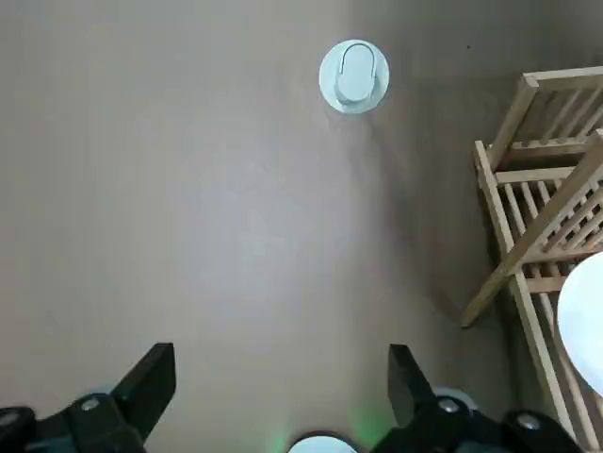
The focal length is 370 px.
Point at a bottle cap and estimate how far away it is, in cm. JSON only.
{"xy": [352, 75], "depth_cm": 29.3}
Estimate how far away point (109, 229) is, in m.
0.592
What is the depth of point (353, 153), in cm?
54.4
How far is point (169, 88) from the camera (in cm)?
52.8
